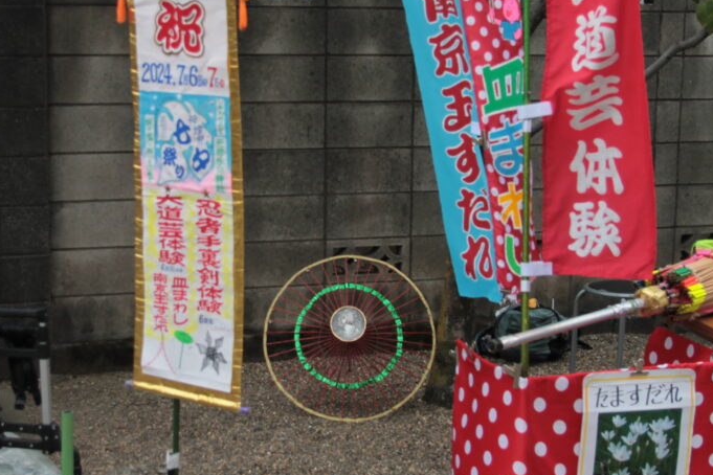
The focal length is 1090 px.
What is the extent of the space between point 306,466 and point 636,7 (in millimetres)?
2781

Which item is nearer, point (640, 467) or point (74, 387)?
point (640, 467)

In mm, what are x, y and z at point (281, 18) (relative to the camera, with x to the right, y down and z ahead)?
(-461, -1342, 6610)

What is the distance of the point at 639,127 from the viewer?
3.79 m

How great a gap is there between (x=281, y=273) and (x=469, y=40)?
2.97 meters

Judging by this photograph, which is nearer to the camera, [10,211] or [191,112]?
[191,112]

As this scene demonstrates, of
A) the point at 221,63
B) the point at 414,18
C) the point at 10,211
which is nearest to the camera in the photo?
the point at 221,63

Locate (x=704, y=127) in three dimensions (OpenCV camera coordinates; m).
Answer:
(2.33, -0.75, 7.58)

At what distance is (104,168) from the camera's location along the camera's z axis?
252 inches

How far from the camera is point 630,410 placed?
3.97 m

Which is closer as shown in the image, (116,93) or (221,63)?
(221,63)

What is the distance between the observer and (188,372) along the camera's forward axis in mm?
4090

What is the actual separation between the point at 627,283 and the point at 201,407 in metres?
3.14

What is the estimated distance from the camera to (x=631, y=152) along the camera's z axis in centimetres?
380

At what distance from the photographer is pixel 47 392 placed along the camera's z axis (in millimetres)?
4515

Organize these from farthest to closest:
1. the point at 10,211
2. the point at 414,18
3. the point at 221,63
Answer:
the point at 10,211, the point at 414,18, the point at 221,63

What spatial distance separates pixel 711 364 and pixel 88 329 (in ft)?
12.5

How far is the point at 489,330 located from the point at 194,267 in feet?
7.33

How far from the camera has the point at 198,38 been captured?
12.5 ft

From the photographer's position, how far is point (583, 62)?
12.3 ft

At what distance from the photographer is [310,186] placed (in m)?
6.85

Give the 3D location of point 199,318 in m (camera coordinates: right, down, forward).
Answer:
(-0.59, 0.31, 4.06)

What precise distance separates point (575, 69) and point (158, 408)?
132 inches
